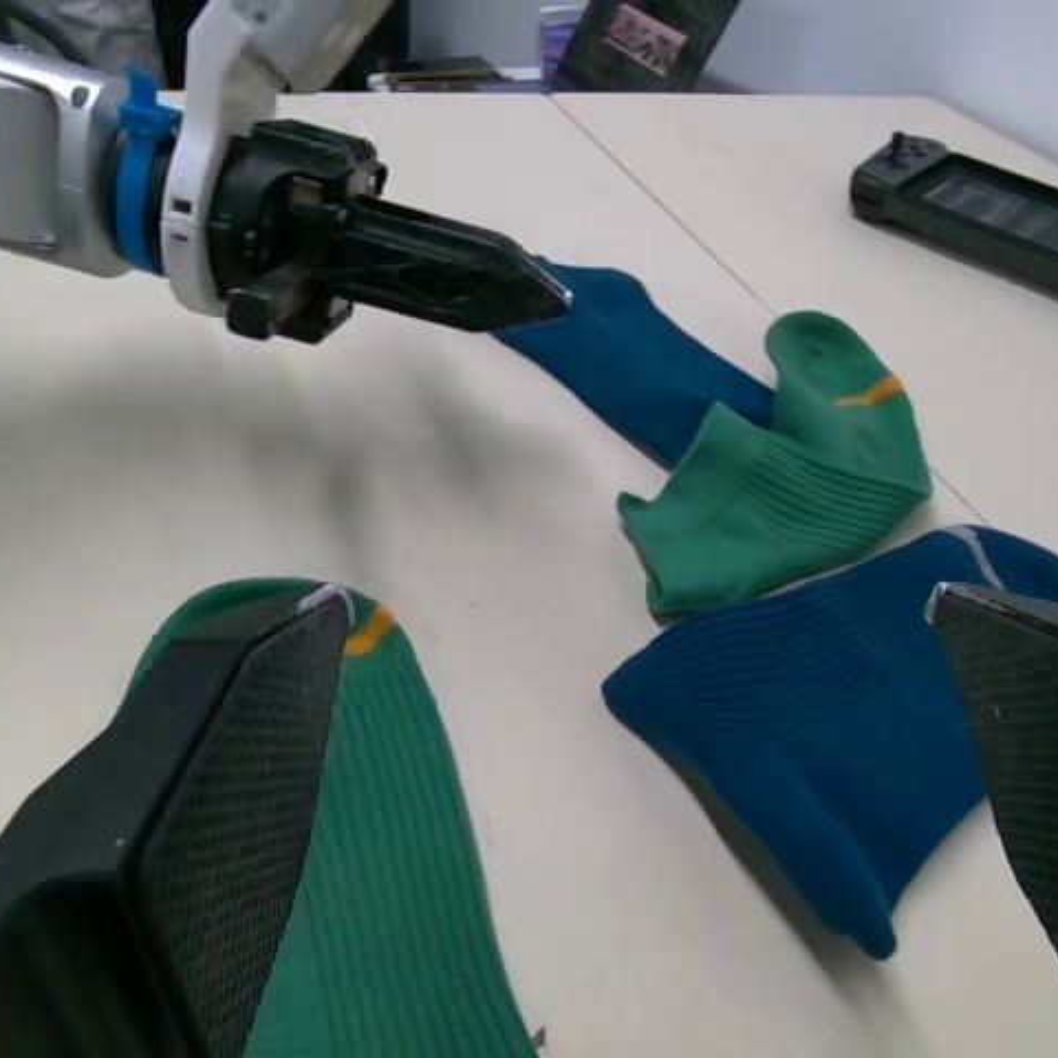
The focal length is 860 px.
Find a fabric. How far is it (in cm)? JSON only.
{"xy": [807, 699], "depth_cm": 23.8}
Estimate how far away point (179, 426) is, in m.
0.32
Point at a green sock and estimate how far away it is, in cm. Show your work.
Location: (763, 508)
Opposite edges: (705, 421), (840, 563)
Size in pixels = √((840 − 705)² + (563 − 421)²) = 196 px
Physical size ≈ 6.9 cm
Depth = focal length × physical size / size in pixels = 860 × 6.9 / 196 = 30.3 cm
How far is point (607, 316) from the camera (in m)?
0.41
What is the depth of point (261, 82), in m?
0.25
